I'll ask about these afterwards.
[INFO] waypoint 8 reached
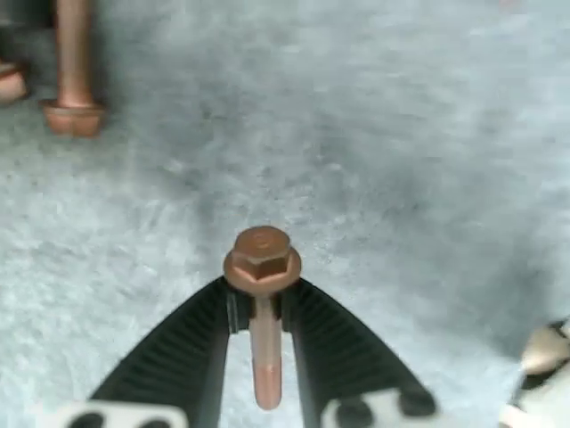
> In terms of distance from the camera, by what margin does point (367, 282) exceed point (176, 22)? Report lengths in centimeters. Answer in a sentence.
The gap is 5.7 cm.
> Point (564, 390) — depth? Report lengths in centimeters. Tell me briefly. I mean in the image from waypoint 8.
Estimated at 20.4 cm.
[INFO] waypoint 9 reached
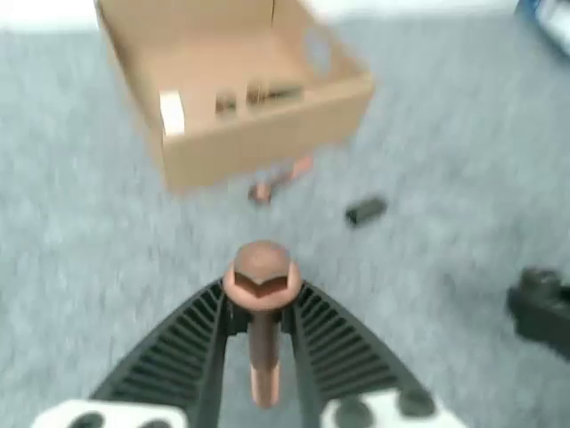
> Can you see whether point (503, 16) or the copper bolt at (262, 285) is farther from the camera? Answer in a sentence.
It would be point (503, 16).
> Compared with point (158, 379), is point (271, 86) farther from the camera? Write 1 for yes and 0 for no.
1
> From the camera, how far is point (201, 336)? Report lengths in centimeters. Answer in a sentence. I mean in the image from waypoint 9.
I'd estimate 10.0 cm.
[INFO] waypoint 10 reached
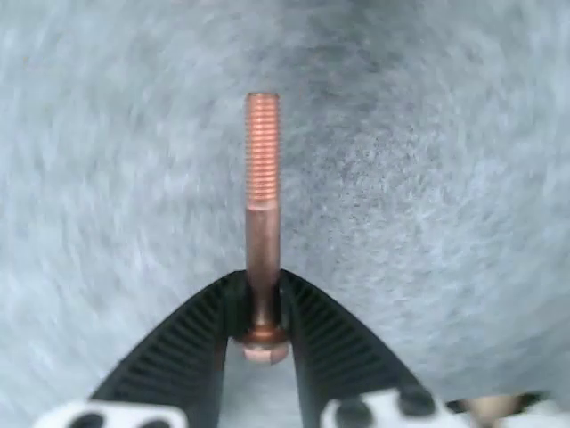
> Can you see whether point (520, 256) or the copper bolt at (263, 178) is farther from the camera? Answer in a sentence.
Point (520, 256) is more distant.
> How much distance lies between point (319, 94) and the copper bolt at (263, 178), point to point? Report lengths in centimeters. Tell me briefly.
About 10.1 cm apart.
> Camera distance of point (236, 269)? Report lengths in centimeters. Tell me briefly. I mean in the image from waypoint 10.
22.9 cm.
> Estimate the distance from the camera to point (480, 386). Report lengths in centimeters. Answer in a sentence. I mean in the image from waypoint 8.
I'd estimate 21.9 cm.
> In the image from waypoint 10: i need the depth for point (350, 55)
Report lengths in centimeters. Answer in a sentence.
It's 19.8 cm away.
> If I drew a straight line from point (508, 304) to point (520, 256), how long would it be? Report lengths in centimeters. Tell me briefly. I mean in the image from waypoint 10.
3.2 cm
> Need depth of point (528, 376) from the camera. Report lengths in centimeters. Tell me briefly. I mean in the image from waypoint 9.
Roughly 29.6 cm.
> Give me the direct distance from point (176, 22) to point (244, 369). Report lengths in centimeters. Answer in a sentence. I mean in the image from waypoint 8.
They're about 15.4 cm apart.
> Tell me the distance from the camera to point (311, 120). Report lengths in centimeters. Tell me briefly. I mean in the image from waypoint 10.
Looks like 20.6 cm.
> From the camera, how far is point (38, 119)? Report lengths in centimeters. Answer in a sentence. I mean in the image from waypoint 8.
I'd estimate 13.2 cm.
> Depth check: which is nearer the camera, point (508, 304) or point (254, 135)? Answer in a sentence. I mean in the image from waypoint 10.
The closer one is point (254, 135).
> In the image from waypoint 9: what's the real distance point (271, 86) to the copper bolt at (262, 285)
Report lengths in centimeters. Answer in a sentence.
I get 35.1 cm.
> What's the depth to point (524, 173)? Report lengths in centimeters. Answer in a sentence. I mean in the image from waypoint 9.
It's roughly 41.6 cm from the lens.
